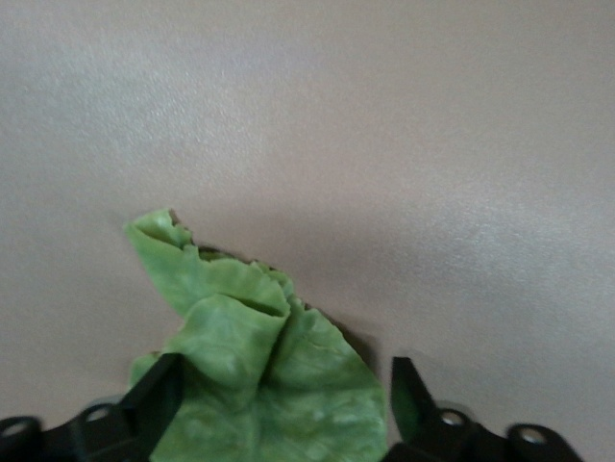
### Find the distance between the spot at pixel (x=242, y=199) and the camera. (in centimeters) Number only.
14.4

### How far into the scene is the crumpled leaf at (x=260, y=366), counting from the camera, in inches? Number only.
5.5

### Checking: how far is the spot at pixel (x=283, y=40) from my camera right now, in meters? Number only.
0.137

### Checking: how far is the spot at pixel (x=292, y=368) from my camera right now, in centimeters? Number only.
14.5

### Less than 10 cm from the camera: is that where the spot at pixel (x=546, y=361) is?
no

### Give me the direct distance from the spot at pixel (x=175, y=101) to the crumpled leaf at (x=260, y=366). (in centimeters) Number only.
10.4

